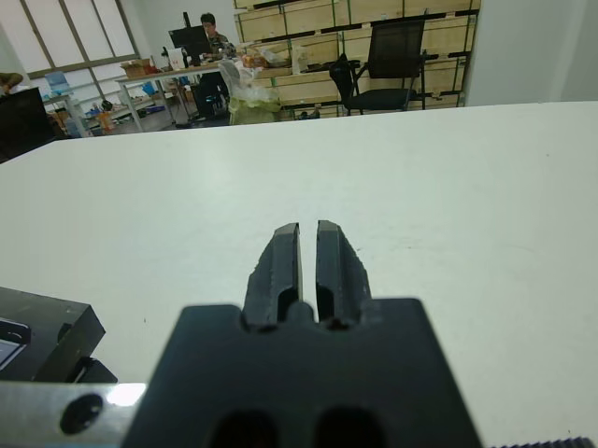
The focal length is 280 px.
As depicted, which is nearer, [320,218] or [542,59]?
[320,218]

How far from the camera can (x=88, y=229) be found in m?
0.302

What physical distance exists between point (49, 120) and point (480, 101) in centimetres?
314.9

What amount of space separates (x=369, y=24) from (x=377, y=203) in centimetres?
258.8

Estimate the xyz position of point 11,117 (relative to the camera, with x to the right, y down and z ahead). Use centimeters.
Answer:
(-182.4, -75.5, 162.1)

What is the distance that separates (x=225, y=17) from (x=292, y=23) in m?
1.711

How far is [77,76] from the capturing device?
151.20 inches

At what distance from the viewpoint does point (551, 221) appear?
21.3cm

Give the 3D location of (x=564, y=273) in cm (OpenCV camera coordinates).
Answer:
(16.1, 2.1, 17.2)

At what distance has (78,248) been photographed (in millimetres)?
272

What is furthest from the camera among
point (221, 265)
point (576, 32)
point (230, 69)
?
point (230, 69)

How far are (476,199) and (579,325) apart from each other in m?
0.135

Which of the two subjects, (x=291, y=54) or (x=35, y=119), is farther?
(x=291, y=54)

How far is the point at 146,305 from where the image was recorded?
197mm

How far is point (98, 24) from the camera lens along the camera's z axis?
156.00 inches

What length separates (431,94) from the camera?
2298 millimetres

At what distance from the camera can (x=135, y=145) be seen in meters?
0.574

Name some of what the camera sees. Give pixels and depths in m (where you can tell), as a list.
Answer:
- person (213, 42): 3.143 m
- box (47, 327)
